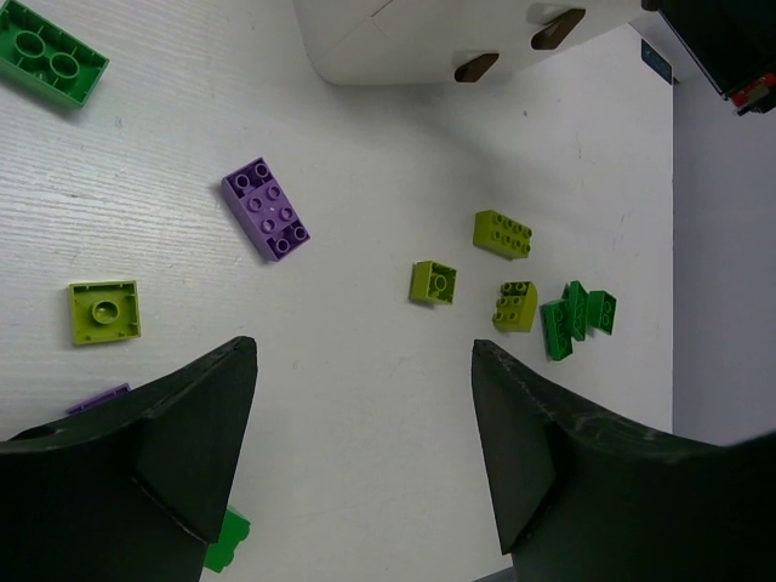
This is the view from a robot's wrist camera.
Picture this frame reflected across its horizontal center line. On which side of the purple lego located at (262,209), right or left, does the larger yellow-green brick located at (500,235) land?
right
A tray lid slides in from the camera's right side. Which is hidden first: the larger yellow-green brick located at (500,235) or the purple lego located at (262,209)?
the larger yellow-green brick
